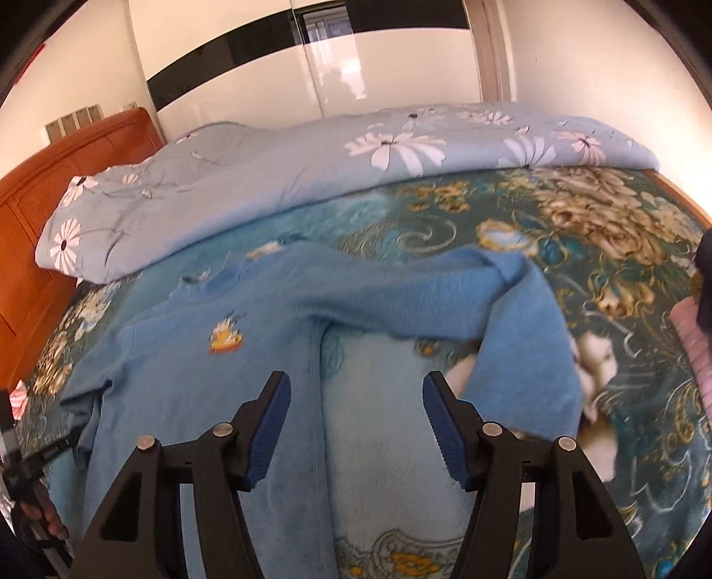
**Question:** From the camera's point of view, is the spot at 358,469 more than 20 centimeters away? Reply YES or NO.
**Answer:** NO

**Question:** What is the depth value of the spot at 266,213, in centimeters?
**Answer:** Approx. 46 centimeters

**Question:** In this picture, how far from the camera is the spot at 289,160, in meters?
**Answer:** Approx. 0.53 meters

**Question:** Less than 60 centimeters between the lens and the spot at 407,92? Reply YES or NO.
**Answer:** NO

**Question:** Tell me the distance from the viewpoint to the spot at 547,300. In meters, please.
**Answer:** Approx. 0.16 meters

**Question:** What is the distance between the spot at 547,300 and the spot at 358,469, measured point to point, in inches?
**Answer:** Approx. 7 inches

